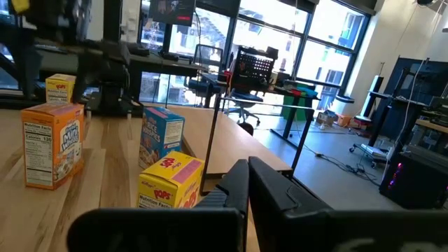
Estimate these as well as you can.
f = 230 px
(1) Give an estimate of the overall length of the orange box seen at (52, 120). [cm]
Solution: Roughly 12.9 centimeters.
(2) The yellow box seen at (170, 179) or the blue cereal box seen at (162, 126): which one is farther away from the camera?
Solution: The blue cereal box is farther.
